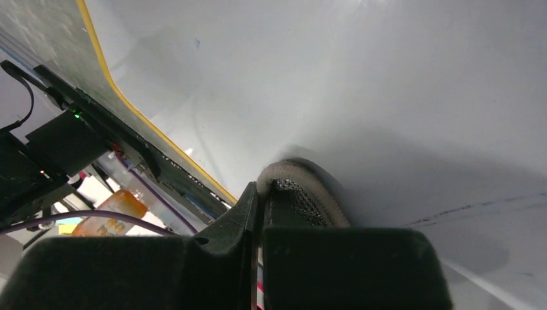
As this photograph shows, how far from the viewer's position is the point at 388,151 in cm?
8.7

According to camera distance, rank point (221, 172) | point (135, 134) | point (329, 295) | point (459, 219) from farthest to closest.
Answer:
1. point (135, 134)
2. point (221, 172)
3. point (459, 219)
4. point (329, 295)

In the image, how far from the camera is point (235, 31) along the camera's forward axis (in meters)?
0.092

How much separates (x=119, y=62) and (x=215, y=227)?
0.470ft

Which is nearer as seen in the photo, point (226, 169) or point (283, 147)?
point (283, 147)

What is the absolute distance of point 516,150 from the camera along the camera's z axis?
0.063 meters

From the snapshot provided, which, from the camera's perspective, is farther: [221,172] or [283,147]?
[221,172]

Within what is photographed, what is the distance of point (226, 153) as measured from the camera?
0.546 ft

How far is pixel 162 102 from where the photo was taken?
0.572ft

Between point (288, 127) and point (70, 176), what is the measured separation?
12.28 inches

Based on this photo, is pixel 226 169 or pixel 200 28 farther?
pixel 226 169

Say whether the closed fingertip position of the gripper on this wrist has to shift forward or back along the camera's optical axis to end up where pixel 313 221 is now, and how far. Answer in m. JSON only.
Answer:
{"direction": "back", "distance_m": 0.028}

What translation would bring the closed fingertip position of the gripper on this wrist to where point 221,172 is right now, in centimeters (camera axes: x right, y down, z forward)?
(-3.4, -0.6, 4.4)

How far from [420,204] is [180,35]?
111 millimetres

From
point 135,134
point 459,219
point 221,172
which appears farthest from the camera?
point 135,134

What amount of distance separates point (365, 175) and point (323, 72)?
0.137 feet

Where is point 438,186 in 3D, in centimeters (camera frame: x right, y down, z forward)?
(4.8, 1.0, 8.4)

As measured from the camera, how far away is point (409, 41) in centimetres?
6.1

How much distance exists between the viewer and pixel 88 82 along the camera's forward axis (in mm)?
267

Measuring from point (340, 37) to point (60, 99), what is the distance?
38.6cm

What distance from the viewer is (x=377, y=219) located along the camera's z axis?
117mm

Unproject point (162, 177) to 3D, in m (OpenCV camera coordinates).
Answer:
(-0.137, 0.028, 0.328)

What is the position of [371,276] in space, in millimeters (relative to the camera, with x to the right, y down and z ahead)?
(10, 13, 31)

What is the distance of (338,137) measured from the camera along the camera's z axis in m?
0.097

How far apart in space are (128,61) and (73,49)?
0.104 meters

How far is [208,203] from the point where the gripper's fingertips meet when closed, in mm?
161

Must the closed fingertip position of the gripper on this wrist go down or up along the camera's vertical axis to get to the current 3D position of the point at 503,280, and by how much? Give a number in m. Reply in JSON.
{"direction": "down", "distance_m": 0.025}
